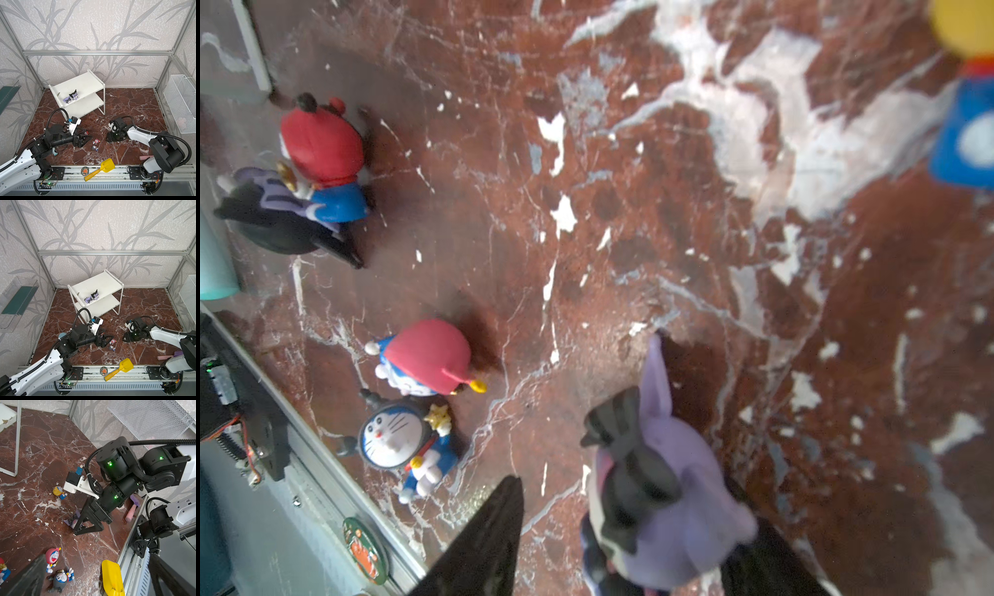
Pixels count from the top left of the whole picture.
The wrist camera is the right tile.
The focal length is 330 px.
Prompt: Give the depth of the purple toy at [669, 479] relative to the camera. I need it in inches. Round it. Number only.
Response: 3

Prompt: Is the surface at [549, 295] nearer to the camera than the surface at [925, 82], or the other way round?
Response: surface at [925, 82]

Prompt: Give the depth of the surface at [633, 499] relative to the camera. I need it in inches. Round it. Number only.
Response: 3

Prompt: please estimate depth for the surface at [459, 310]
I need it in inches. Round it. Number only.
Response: 6

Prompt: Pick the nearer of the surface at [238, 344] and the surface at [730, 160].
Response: surface at [730, 160]

